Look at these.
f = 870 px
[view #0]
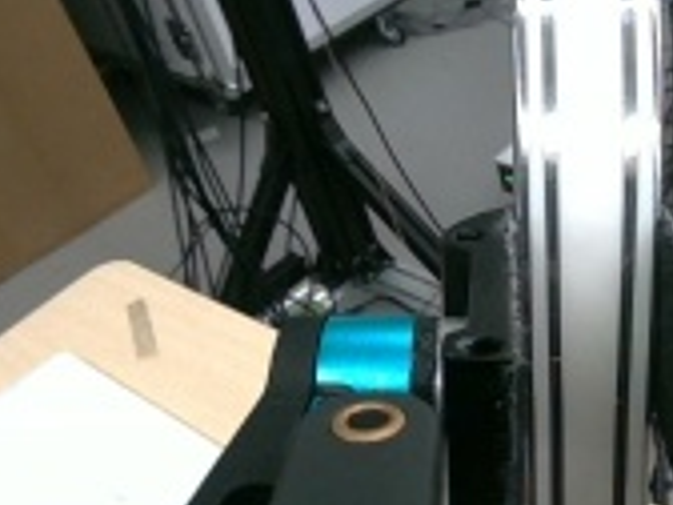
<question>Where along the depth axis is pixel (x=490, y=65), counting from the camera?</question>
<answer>about 6.8 ft</answer>
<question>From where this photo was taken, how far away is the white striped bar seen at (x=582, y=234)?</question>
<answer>about 0.3 ft</answer>
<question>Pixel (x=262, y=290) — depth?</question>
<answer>about 4.9 ft</answer>
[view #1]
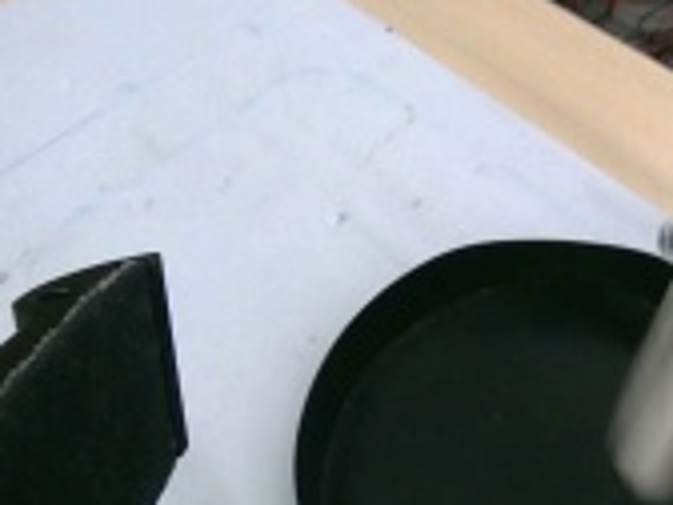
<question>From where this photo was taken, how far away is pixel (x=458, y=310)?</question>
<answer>about 1.1 ft</answer>
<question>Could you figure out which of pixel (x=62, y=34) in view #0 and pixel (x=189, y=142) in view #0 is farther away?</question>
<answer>pixel (x=62, y=34) in view #0</answer>
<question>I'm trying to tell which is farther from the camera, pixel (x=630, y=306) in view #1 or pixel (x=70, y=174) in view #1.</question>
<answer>pixel (x=70, y=174) in view #1</answer>
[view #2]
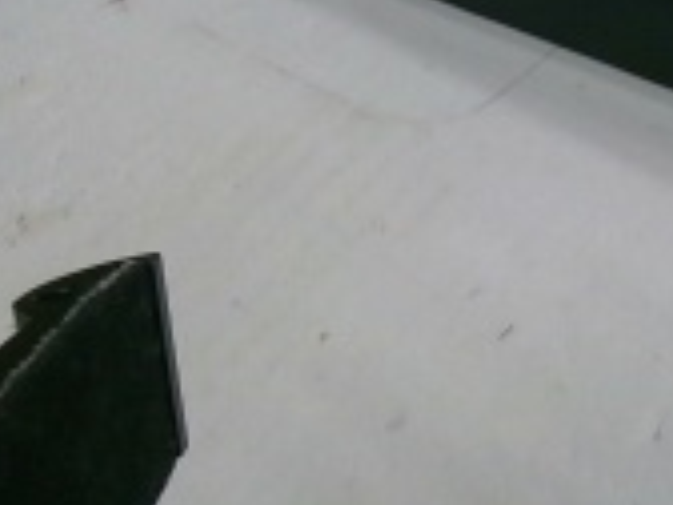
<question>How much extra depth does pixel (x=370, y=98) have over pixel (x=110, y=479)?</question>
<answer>about 0.6 ft</answer>
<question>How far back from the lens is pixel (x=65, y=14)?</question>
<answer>about 1.1 ft</answer>
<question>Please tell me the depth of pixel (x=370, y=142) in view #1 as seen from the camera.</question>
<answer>about 1.3 ft</answer>
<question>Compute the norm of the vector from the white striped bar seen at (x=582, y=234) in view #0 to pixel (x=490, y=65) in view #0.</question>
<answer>about 6.7 ft</answer>
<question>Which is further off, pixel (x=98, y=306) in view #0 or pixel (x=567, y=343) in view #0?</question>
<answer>pixel (x=98, y=306) in view #0</answer>
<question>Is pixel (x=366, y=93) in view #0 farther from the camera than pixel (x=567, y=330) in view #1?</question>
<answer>yes</answer>
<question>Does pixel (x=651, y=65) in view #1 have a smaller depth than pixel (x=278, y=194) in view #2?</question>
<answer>no</answer>
